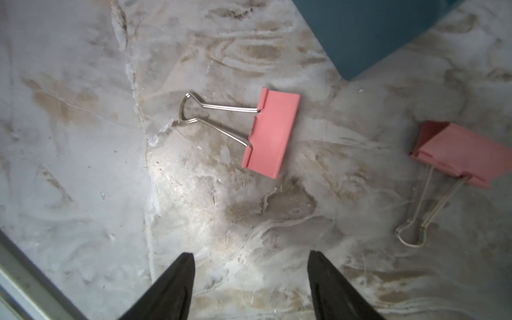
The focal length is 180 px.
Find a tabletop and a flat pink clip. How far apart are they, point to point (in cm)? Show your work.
Tabletop: pixel (69, 172), depth ≈ 13.6 cm
Flat pink clip: pixel (270, 133), depth ≈ 11.3 cm
Gap across the image ≈ 15.2 cm
Depth gap = 13.6 − 11.3 = 2.3 cm
Straight-line distance = √(gap across the image² + depth gap²) = √(15.2² + 2.3²) = 15.4 cm
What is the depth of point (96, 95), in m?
0.131
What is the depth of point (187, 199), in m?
0.134
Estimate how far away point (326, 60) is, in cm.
12.4
